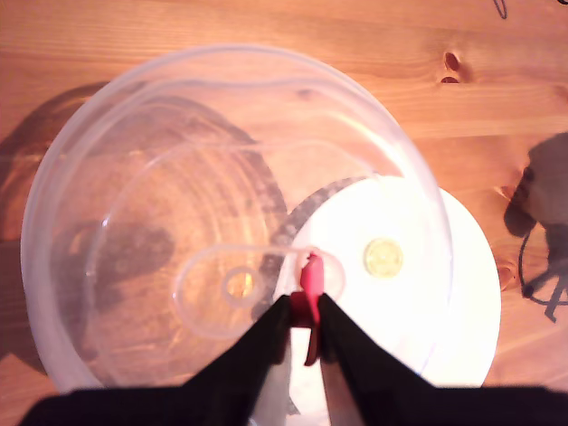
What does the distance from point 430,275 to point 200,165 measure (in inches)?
7.55

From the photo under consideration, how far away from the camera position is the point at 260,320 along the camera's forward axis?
4.38 inches

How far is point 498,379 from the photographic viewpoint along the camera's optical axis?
1.173ft

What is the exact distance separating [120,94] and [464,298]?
0.30m

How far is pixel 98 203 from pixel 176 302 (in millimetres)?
75

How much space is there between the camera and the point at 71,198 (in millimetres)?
234

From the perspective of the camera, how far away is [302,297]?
0.12 meters

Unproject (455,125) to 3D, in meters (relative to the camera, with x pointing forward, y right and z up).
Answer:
(0.353, 0.148, 0.076)

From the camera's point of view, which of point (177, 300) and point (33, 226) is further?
point (177, 300)

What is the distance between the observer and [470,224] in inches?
13.12

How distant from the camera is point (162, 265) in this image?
0.25 meters

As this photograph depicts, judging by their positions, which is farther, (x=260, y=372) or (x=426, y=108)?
(x=426, y=108)

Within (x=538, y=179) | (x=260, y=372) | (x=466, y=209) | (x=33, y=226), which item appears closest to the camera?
(x=260, y=372)

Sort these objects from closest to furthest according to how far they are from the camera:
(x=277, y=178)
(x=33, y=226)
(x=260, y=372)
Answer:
1. (x=260, y=372)
2. (x=33, y=226)
3. (x=277, y=178)

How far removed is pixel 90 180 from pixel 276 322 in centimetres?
17.5

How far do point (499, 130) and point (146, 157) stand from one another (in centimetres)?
30.8

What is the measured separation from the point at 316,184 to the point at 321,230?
0.03m

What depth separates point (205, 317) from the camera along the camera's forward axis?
0.855 feet

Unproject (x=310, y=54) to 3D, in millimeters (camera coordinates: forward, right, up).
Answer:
(304, 20, 117)

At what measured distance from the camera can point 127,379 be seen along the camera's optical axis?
0.24 meters

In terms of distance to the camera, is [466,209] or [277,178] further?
[466,209]

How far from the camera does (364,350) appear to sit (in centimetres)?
9.3

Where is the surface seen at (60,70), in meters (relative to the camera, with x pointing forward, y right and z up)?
(0.243, -0.129, 0.083)
